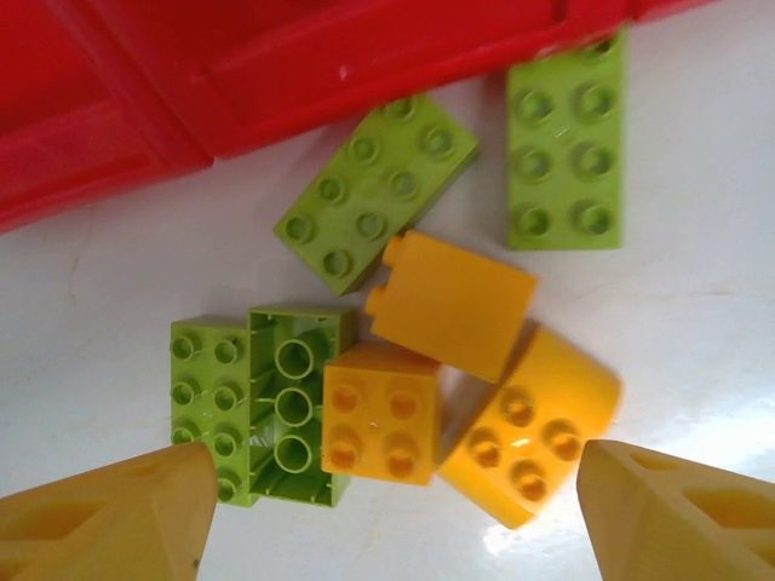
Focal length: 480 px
Query: To drag a selection box from the center of the straight lime brick located at (566, 157) to the center of the orange-yellow square brick located at (382, 413) in top-origin pixel coordinates, would the y displacement be positive or negative?
Result: positive
Query: Suppose someone mistakenly exchanged the positions of the straight lime brick located at (566, 157) and the tilted lime brick located at (375, 194). Would the tilted lime brick located at (375, 194) end up on the left or right of the straight lime brick located at (566, 157) from this camera's view?
Result: right
Query: Which word wrongly describes where the studded lime brick located at (200, 393) is relative to the smooth-faced orange-yellow block located at (454, 304), left or right?
Result: right
Query: If each half of the frame held a separate inventory, which half's inventory, left or right, would be missing the studded lime brick located at (200, 393)?
Result: right
Query: Does the right half of the photo contain more or less of the rounded orange-yellow brick located at (533, 423) than the left half?
Result: more
